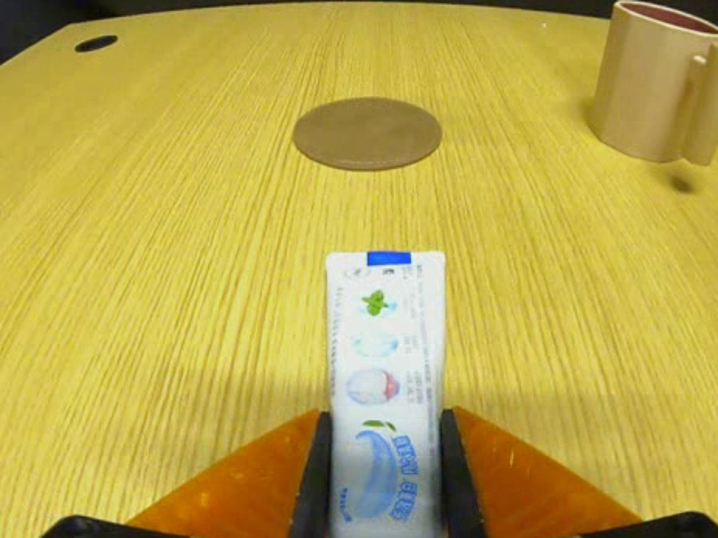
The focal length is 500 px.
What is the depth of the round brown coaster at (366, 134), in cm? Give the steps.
Actual span ≈ 9.1 cm
Edge pixels: (293, 134), (442, 134)
Span in the image = 442 - 293 = 149 px
Depth = focal length * actual span / span in the image = 500 * 9.1 / 149 = 30.5 cm
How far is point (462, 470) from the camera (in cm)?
10.5
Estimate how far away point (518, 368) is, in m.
0.168
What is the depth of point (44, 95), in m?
0.359
